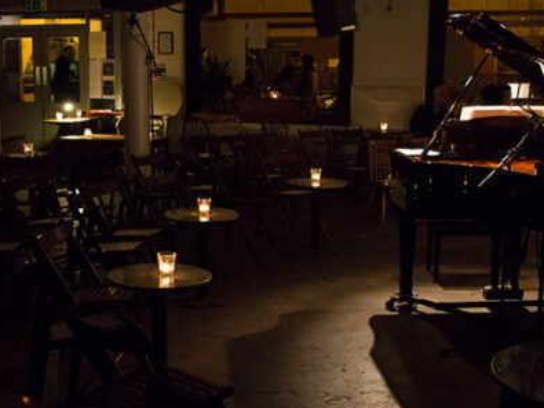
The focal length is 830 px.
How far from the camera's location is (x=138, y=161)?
6.59 meters

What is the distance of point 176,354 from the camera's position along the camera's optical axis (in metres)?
4.44

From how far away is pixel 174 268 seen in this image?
3888mm

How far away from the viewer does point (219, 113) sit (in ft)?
40.1

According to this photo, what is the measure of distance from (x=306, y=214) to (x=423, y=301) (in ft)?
12.8

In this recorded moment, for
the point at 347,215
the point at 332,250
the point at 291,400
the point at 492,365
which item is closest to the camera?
the point at 492,365

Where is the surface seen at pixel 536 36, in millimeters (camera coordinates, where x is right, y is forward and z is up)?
(3641, 11757, 2304)

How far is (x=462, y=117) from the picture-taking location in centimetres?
566

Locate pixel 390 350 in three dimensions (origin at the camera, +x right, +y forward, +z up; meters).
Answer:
(0.65, 4.57, -0.80)

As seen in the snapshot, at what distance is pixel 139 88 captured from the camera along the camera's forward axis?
886 cm

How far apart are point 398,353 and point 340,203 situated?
5.46 meters

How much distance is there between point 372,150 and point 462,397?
16.3ft

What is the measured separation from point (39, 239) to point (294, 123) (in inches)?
344

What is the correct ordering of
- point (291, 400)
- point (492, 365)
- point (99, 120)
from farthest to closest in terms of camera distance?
point (99, 120) → point (291, 400) → point (492, 365)

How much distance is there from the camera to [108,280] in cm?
393

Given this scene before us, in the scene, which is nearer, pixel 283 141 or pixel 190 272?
pixel 190 272

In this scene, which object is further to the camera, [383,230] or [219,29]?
[219,29]

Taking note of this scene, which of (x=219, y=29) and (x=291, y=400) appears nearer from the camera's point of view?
(x=291, y=400)

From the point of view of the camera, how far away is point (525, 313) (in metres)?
5.29

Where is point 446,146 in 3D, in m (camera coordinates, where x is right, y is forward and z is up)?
(1.11, 5.39, 0.36)

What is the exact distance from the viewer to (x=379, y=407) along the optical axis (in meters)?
3.78

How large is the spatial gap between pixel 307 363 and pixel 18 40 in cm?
1068

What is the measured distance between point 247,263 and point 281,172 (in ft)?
7.75
